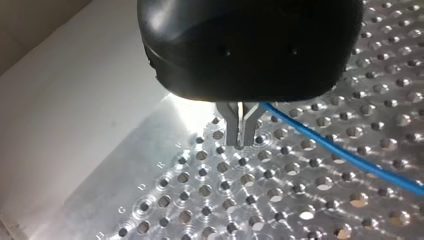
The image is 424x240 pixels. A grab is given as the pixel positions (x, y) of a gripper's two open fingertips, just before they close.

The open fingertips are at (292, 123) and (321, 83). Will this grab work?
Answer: No

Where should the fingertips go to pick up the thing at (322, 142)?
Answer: [[267, 141], [298, 100]]

